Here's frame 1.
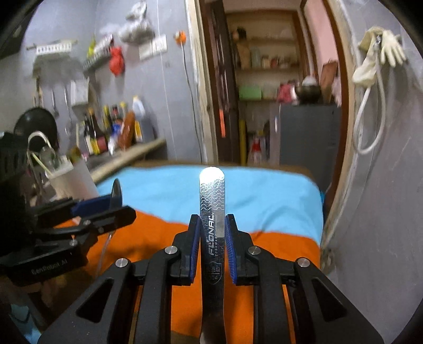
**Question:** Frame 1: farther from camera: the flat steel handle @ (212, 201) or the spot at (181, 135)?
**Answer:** spot at (181, 135)

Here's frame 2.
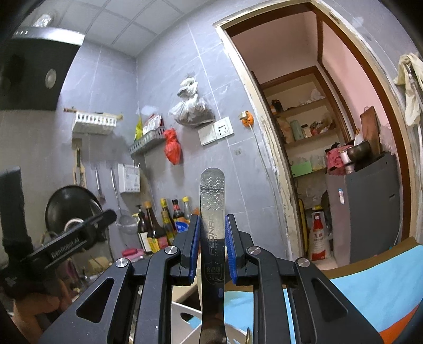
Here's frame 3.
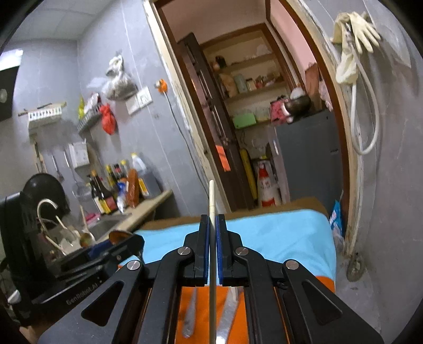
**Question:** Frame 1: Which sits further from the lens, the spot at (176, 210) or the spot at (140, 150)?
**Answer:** spot at (140, 150)

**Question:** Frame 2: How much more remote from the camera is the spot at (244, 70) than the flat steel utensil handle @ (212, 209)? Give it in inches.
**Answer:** 21.4

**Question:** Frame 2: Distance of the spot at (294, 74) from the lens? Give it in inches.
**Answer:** 60.6

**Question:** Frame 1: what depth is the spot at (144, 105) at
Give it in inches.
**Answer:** 30.4

